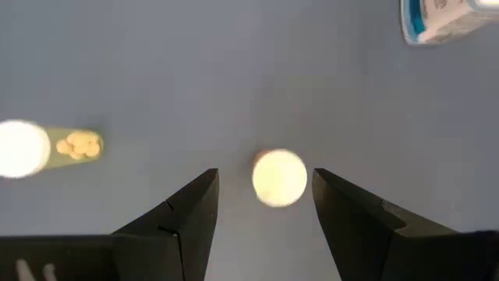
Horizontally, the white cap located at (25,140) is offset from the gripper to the left.
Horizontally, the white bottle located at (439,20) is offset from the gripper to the right.
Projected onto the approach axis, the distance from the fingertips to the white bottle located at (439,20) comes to 0.07 metres.
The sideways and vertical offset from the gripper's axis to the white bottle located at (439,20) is 0.10 metres right and 0.07 metres up.
